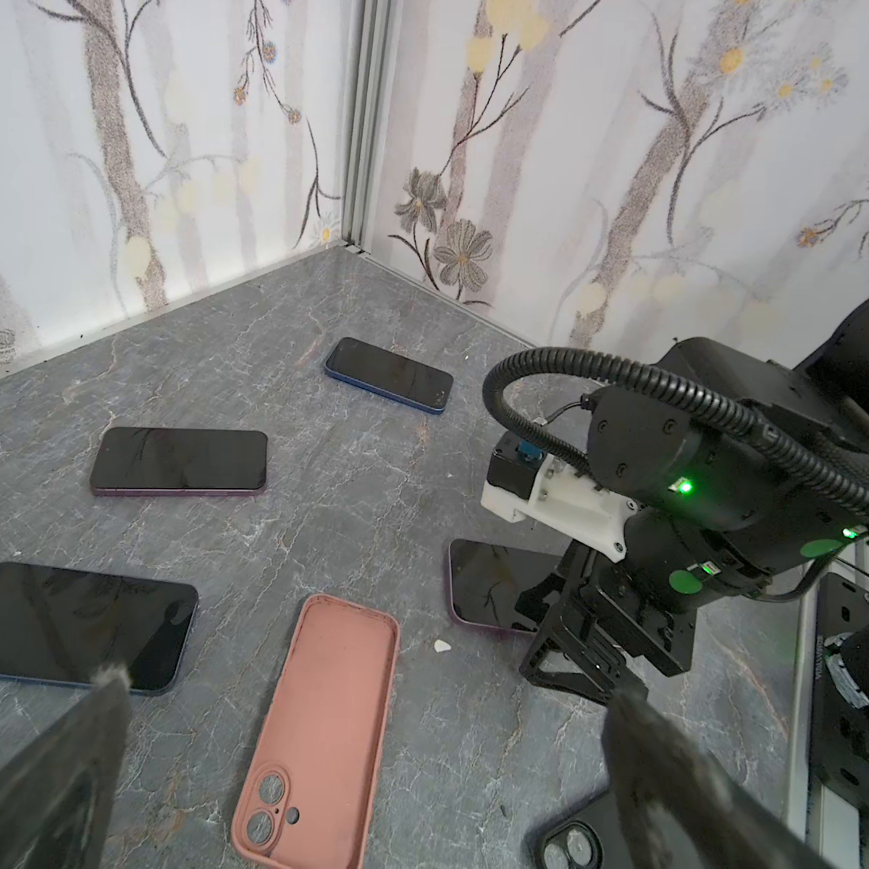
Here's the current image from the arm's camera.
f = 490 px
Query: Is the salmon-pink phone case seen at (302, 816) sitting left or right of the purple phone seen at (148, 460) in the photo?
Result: Right
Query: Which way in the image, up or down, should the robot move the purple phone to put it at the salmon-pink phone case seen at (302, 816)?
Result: Down
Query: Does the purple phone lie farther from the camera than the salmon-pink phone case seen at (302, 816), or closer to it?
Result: Farther
